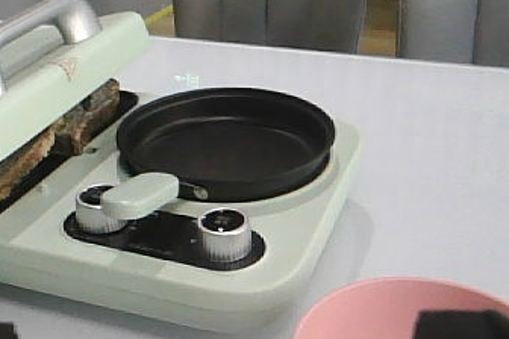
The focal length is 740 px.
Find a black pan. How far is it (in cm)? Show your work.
Position in the image: (238, 146)
Opposite edges: (117, 144), (331, 144)
Span in pixels = 331 - 117 = 214 px
True span ~ 15.6 cm
Depth = focal length * true span / span in pixels = 740 * 15.6 / 214 = 53.9 cm
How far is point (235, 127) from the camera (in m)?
0.609
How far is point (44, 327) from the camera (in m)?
0.481
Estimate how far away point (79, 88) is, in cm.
53.7
